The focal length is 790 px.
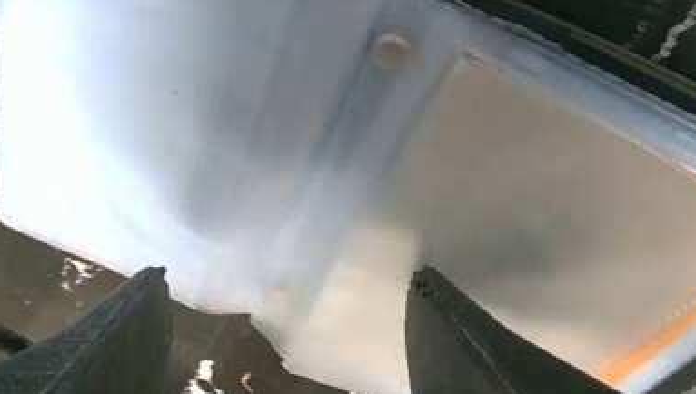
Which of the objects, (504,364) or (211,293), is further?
(211,293)

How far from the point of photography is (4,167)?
0.17 meters

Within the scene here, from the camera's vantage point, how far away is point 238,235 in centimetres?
16.2

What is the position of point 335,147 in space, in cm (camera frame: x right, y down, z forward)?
(-0.2, -0.9, 13.8)

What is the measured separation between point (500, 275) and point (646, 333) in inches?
1.15

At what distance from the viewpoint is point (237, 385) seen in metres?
0.22

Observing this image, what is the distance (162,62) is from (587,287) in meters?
0.09

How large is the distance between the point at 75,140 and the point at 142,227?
25 mm

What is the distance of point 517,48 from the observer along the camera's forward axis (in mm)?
118

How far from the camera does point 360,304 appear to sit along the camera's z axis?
0.544 feet

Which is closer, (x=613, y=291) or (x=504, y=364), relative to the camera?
(x=504, y=364)

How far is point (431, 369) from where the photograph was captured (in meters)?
0.12

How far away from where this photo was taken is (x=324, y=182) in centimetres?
14.5

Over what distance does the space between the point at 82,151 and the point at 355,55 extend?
0.07 m

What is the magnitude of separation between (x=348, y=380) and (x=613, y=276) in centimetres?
7.5

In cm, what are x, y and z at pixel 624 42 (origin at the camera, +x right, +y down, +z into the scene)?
(3.9, -2.2, 11.4)

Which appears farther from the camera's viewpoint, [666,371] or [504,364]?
[666,371]

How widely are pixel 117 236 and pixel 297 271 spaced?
4.4 centimetres

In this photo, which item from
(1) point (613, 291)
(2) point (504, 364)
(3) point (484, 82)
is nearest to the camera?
(2) point (504, 364)

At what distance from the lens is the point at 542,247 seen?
0.14 metres

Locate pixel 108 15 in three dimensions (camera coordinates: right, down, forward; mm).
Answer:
(-42, -31, 133)

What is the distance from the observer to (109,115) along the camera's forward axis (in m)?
0.15

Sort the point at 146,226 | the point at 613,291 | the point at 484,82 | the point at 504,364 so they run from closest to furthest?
1. the point at 504,364
2. the point at 484,82
3. the point at 613,291
4. the point at 146,226
